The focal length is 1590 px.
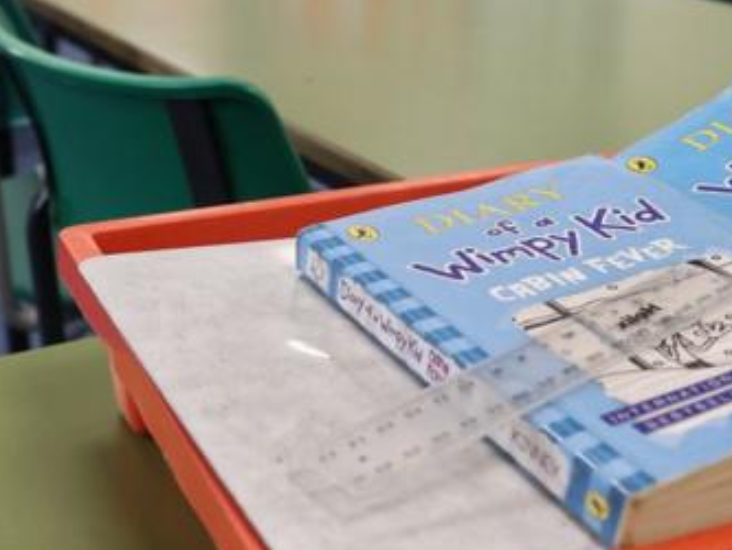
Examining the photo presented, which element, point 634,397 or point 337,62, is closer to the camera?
point 634,397

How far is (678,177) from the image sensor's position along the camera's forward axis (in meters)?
0.73

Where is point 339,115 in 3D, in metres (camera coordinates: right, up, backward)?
(-0.02, 0.14, -1.43)

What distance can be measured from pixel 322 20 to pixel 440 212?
1.15 meters

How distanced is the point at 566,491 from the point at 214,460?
0.12 metres

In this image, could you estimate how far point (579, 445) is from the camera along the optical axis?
0.53 metres

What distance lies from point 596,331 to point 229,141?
23.3 inches

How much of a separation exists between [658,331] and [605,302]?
0.11 feet

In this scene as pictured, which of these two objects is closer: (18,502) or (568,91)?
(18,502)

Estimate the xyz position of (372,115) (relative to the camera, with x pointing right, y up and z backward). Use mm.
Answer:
(6, 144, -1425)

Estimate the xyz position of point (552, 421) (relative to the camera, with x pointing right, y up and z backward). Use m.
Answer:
(0.06, -0.05, -0.55)

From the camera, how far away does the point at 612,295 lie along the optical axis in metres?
0.63

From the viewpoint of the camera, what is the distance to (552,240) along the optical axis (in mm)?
684

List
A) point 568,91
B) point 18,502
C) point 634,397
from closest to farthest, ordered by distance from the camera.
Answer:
point 634,397 < point 18,502 < point 568,91

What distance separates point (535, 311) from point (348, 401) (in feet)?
0.27

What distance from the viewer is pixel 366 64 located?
63.7 inches

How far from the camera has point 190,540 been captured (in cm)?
68

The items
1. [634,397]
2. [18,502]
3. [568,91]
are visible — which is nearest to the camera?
[634,397]

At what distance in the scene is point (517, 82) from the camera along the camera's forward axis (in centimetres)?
153

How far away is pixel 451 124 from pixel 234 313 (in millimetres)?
741

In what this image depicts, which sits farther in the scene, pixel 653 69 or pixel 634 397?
pixel 653 69

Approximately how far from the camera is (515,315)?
0.62m

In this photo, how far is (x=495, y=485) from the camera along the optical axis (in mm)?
547
